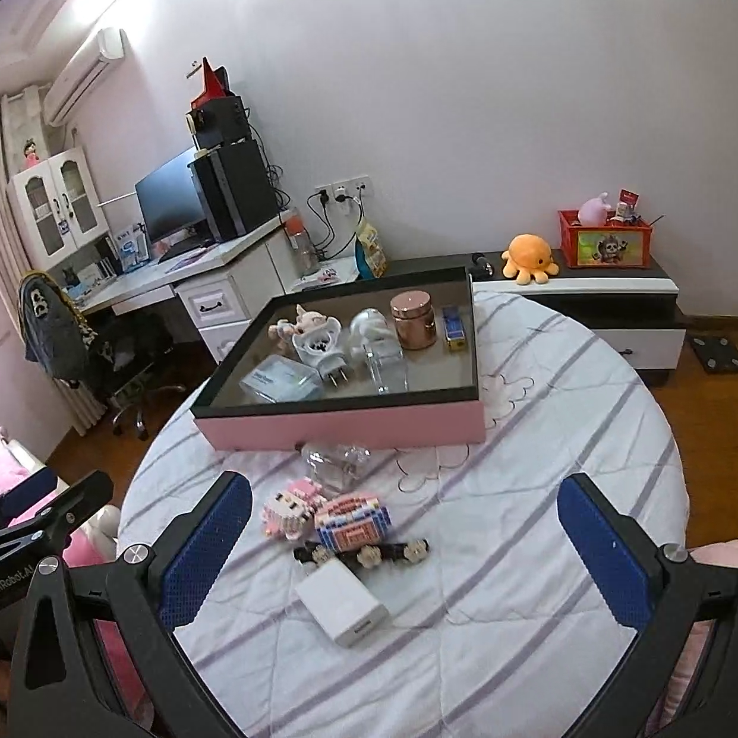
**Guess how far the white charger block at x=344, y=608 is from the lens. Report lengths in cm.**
18.8

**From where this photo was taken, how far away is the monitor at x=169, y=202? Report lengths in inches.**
54.2

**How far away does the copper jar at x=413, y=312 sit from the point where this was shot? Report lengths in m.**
0.388

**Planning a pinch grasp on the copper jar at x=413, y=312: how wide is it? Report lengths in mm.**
44

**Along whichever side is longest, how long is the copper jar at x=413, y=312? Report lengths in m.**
0.067

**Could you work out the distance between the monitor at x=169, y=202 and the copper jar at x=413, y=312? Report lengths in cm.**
168.8

